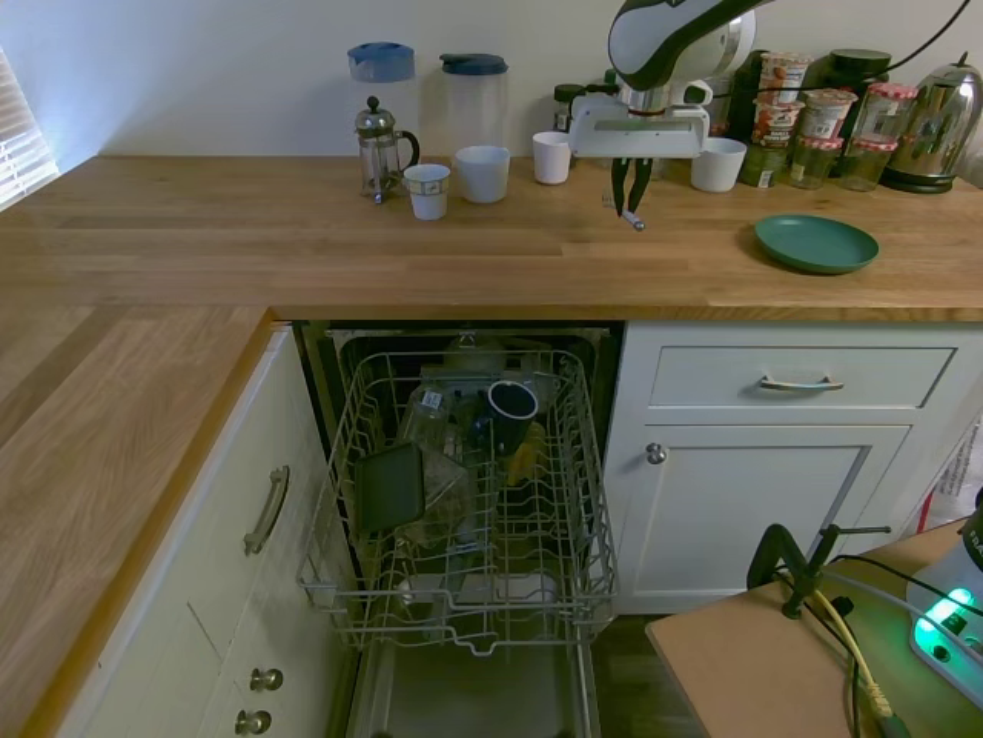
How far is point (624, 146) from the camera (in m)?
0.881
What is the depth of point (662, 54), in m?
0.660
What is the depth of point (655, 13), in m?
0.647
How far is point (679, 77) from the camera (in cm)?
70.9
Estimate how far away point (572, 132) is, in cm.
87.4
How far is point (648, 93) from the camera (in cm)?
81.1
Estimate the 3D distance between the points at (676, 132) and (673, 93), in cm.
6.9
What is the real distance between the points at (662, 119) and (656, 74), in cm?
19.1
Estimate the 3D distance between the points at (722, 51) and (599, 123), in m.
0.196
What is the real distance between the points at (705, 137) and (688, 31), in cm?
27.4
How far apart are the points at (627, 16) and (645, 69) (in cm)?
6.1
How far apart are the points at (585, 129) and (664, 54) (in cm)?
21.0
